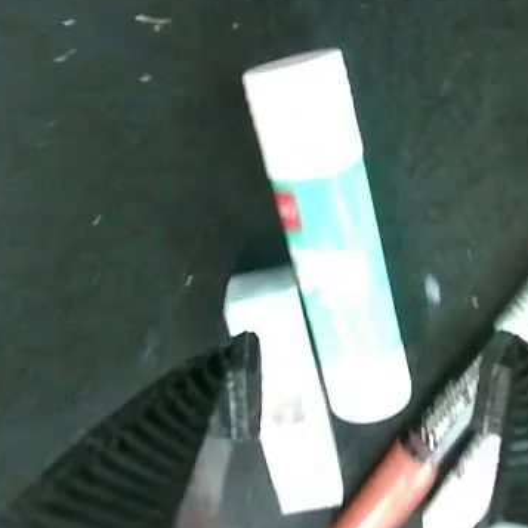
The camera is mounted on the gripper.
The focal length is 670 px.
Judging from the image, the teal glue stick at (298, 95) is about 86 mm long.
From the image, the width of the teal glue stick at (298, 95) is estimated at 21 mm.
